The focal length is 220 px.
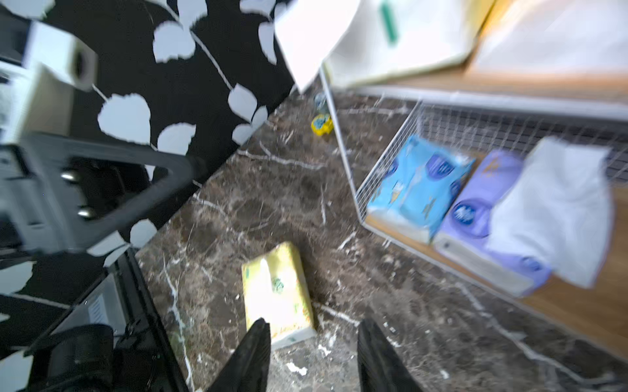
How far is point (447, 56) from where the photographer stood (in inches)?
4.36

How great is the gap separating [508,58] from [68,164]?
0.24 m

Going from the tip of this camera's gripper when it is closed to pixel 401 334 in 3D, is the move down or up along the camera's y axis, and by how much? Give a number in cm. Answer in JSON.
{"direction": "down", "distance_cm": 10.8}

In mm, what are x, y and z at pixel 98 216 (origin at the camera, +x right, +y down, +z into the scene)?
(-129, 8, 134)

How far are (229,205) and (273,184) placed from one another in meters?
0.12

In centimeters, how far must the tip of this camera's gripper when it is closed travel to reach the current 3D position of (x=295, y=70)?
12.4

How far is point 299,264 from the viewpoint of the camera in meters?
0.35

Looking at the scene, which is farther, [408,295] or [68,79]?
[408,295]

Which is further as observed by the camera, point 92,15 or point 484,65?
point 92,15

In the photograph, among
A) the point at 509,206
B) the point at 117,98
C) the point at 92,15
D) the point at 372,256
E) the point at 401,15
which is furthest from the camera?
the point at 117,98

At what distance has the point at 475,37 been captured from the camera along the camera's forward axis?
103 mm

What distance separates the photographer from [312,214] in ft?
1.38

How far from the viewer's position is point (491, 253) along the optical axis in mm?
229

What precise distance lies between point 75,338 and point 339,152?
0.50 meters

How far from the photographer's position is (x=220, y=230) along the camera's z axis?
1.590ft

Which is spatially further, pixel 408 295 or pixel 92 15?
pixel 92 15

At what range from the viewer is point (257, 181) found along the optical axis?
1.719 ft

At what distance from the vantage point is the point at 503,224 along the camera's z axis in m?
0.23

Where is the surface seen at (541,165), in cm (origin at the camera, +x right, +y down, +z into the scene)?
(23.8, -3.5, 22.6)

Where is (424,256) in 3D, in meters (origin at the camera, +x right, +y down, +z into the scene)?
(0.164, 0.075, 0.317)

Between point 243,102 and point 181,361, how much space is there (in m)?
0.58

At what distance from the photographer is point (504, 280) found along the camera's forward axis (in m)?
0.24

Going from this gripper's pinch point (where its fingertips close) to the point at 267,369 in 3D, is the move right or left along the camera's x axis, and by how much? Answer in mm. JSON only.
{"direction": "left", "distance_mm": 17}

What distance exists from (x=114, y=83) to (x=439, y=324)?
2.215 feet

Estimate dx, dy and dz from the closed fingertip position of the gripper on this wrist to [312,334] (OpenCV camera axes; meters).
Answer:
(0.001, 0.122, 0.210)

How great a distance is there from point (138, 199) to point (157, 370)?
0.36m

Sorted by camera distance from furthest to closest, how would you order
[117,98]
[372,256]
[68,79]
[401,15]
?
[117,98], [372,256], [68,79], [401,15]
